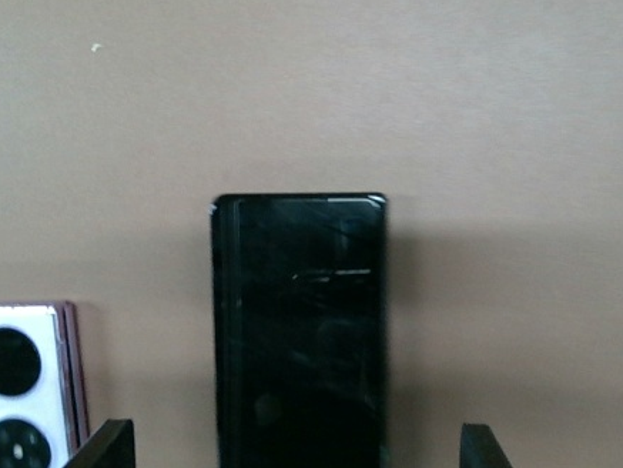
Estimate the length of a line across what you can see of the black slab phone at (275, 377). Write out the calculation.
Physical span ≈ 6.9 cm
Opposite edges: (217, 377), (385, 377)
Span in the image = 385 − 217 = 168 px
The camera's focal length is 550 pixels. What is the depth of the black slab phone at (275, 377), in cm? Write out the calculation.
Depth = focal length × physical span ÷ span in the image = 550 × 6.9 ÷ 168 = 22.6 cm
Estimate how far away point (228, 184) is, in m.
0.228
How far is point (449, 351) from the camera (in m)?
0.223
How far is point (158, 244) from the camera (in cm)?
23.5
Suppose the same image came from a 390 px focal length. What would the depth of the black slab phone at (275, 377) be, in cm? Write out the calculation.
Depth = focal length × physical span ÷ span in the image = 390 × 6.9 ÷ 168 = 16.0 cm
